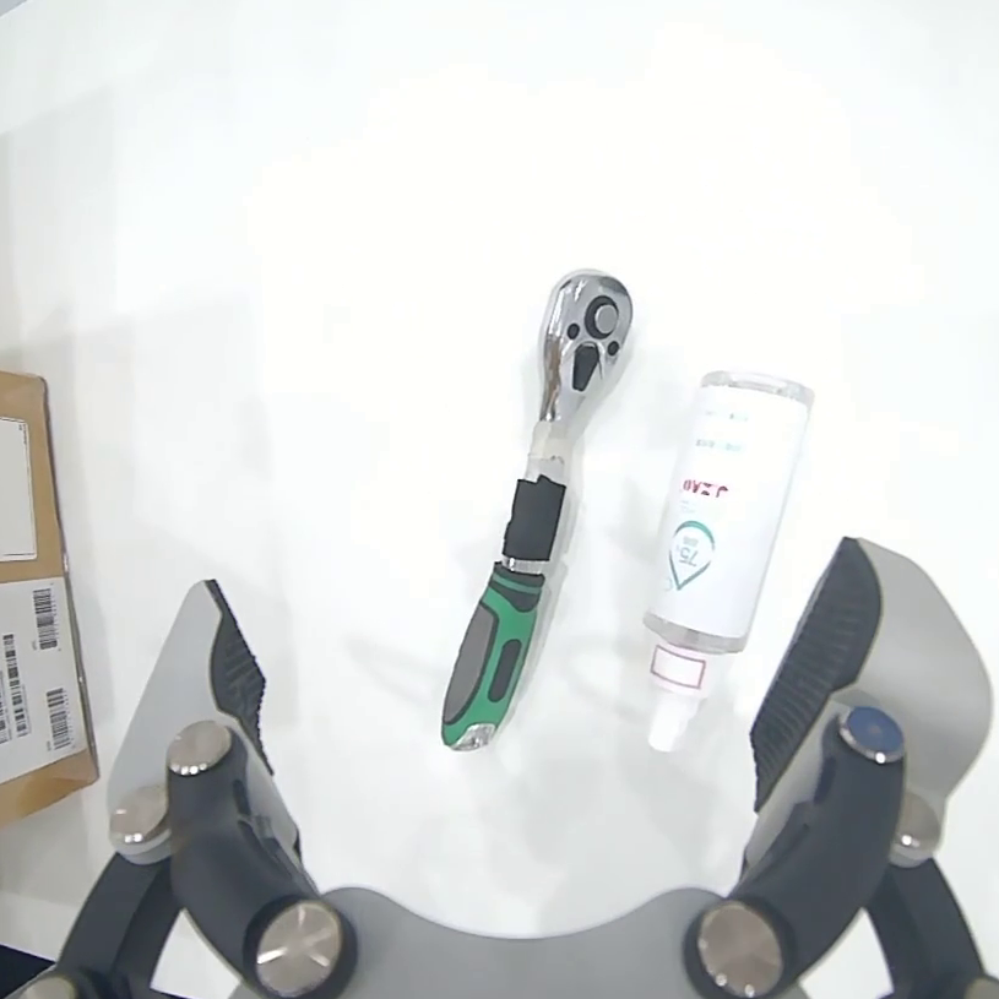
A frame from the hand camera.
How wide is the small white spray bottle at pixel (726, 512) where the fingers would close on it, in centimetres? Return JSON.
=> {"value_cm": 3.9}
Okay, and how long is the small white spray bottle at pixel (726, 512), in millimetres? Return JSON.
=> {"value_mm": 147}
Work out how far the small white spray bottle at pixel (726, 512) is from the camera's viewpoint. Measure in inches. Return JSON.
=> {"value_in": 8.1}
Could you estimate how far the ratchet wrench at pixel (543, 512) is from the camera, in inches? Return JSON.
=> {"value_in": 9.3}
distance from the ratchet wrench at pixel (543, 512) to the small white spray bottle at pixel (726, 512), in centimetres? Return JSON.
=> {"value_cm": 7.1}
